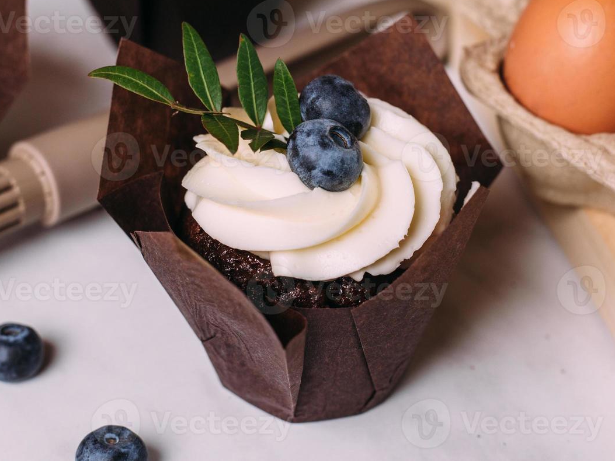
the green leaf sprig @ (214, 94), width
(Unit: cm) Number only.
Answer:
2.4
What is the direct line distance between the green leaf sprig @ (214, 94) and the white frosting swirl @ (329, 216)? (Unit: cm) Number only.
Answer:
4.0
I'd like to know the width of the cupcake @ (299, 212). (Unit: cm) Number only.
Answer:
9.3
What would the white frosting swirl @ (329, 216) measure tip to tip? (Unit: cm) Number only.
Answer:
6.1
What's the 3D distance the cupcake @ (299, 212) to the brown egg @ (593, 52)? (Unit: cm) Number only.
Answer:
9.5
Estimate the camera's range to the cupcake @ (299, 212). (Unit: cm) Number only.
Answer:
26.5
